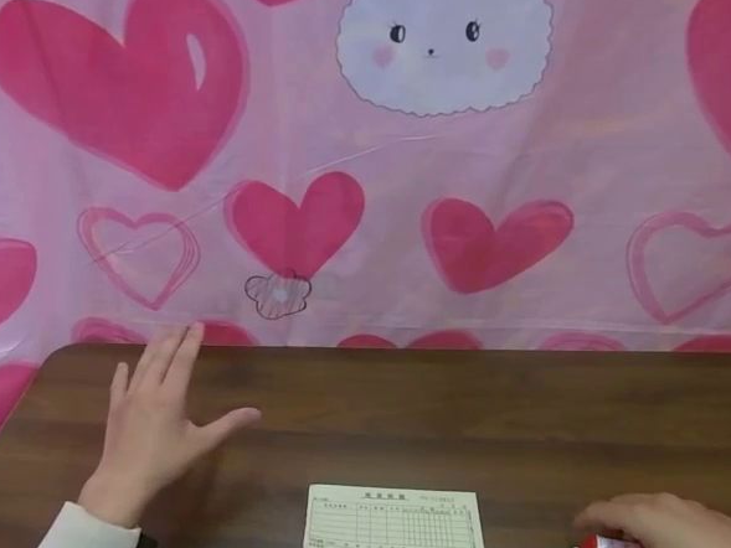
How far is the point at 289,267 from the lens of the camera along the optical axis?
0.676m

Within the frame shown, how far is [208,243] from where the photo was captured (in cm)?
66.3

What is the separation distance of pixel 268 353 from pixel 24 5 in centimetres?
49.1

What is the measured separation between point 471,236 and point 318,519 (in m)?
0.362

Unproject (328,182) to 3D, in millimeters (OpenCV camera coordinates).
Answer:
(-41, -106, 618)

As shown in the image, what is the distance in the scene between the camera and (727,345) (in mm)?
751

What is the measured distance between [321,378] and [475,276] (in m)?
0.230

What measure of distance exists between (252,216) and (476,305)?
0.292 m

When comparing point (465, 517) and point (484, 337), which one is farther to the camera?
point (484, 337)

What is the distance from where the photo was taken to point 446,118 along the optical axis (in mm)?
564

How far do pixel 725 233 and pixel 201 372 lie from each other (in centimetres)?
61.0

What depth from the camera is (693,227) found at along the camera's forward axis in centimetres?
64.6

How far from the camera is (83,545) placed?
386 millimetres

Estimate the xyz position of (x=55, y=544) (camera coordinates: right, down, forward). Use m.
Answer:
(-0.230, 0.224, 0.386)

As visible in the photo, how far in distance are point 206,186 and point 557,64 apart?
352mm

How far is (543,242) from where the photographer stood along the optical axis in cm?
65.7

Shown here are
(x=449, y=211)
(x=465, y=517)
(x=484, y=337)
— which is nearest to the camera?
(x=465, y=517)

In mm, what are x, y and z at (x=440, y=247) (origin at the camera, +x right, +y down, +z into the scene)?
(80, -31, 653)

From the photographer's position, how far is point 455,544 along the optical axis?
53.0cm

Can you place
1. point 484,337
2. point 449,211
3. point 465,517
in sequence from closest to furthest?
point 465,517 → point 449,211 → point 484,337

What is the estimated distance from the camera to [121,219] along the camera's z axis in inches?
25.56

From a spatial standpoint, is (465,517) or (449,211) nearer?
(465,517)
